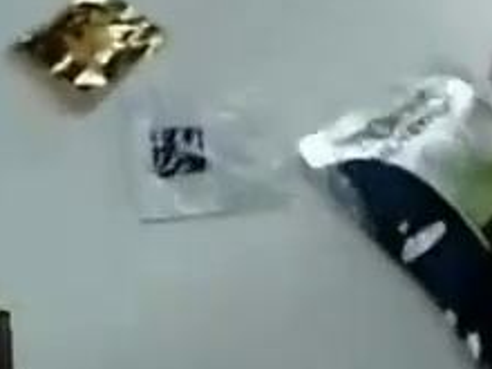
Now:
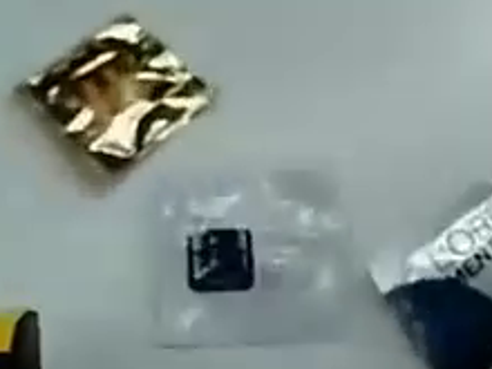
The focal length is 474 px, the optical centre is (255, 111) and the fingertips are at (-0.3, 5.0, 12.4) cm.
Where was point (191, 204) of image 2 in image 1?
[154, 113]
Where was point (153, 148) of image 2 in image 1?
[121, 77]
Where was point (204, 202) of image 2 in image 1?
[163, 112]
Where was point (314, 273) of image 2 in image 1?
[255, 157]
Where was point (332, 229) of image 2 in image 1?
[269, 125]
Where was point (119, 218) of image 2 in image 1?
[97, 130]
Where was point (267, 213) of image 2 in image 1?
[215, 117]
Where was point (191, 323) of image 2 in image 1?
[158, 200]
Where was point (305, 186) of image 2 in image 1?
[245, 97]
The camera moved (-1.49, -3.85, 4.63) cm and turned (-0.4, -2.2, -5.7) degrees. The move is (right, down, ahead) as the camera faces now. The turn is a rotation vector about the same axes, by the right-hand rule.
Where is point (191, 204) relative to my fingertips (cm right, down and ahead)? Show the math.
Match in image 1: (154, 113)
Lens distortion: small
Corrected for the turn = (154, 113) rotated by (0.4, 2.2, 5.7) degrees = (173, 101)
Shift in y = 101 - 204 = -103 px
Pixels from centre = 101 - 111 = -10 px
Depth = (focal length * move down - pixels from centre * move ahead) / shift = (474 * (-3.85) - (-10) * 4.63) / (-103) = (-1824.9 - (-46.3)) / (-103) = -1778.6 / (-103) = 17.3 cm
Right of the camera = (x - centre x) * depth / focal length = (191 - 255) * 17.3 / 474 = -2.3 cm
Down from the camera = (y - centre y) * depth / focal length = (204 - 111) * 17.3 / 474 = 3.4 cm
Offset = (right, down, depth) - fingertips = (-2.3, 3.4, 17.3) - (-0.3, 5.0, 12.4) = (-2.0, -1.6, 4.9) cm
Would the fingertips close on that exact spot? no
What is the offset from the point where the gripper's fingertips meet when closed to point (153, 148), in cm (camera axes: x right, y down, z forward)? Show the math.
Match in image 1: (121, 77)
Lens distortion: small
Corrected for the turn = (121, 77) rotated by (0.4, 2.2, 5.7) degrees = (144, 62)
Shift in y = 62 - 148 = -86 px
Pixels from centre = 62 - 111 = -49 px
Depth = (focal length * move down - pixels from centre * move ahead) / shift = (474 * (-3.85) - (-49) * 4.63) / (-86) = (-1824.9 - (-226.87)) / (-86) = -1598.03 / (-86) = 18.6 cm
Right of the camera = (x - centre x) * depth / focal length = (153 - 255) * 18.6 / 474 = -4.0 cm
Down from the camera = (y - centre y) * depth / focal length = (148 - 111) * 18.6 / 474 = 1.5 cm
Offset = (right, down, depth) - fingertips = (-4.0, 1.5, 18.6) - (-0.3, 5.0, 12.4) = (-3.7, -3.5, 6.2) cm
Would the fingertips close on that exact spot? no
